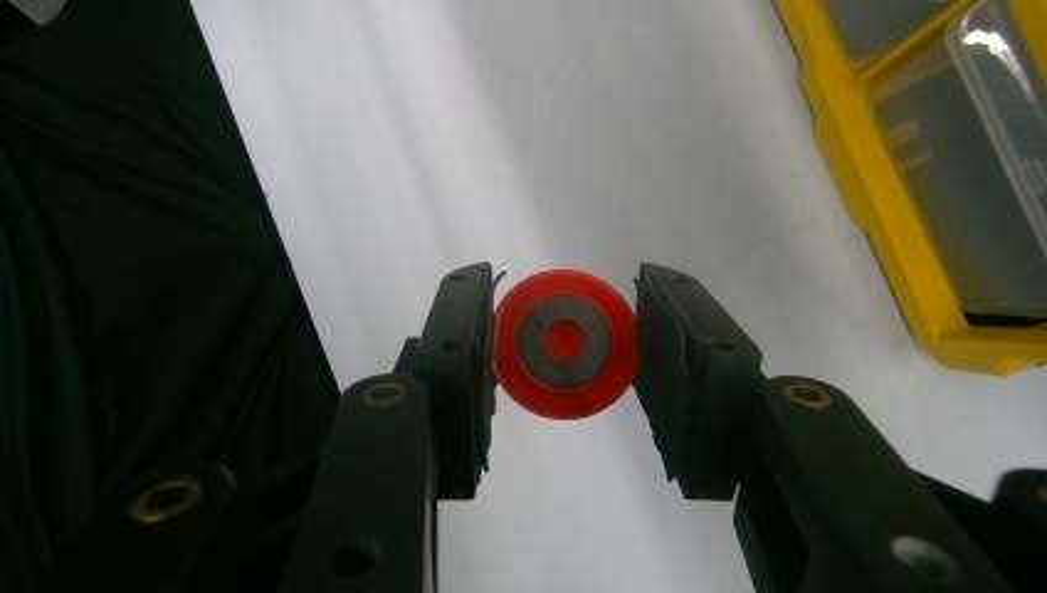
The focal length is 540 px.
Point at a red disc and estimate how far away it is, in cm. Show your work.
Position in the image: (556, 401)
Edge pixels: (565, 270), (565, 418)
Span in the image = 418 − 270 = 148 px
True span ≈ 2.4 cm
Depth = focal length × true span ÷ span in the image = 540 × 2.4 ÷ 148 = 8.8 cm
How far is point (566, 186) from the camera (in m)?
0.278
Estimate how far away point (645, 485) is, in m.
0.273
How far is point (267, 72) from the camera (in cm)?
28.6
